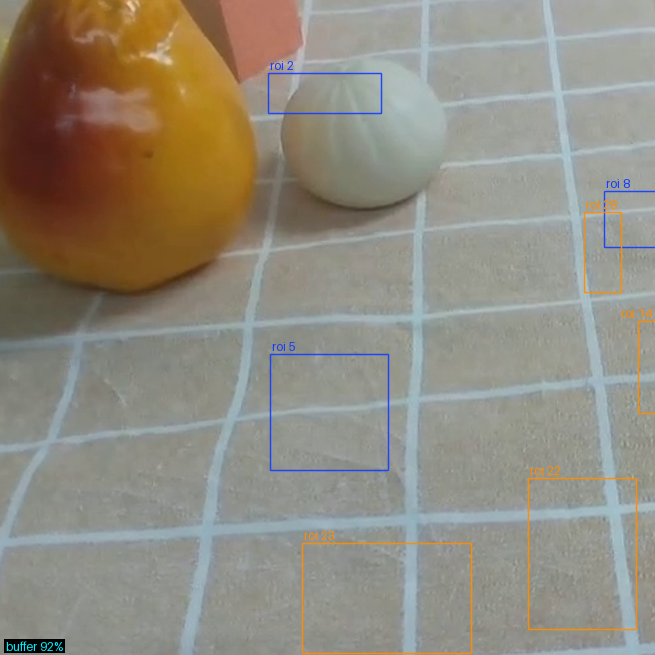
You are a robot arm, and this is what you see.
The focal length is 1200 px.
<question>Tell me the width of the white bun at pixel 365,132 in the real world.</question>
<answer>roughly 2.0 in</answer>
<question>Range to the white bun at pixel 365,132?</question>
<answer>roughly 14.1 in</answer>
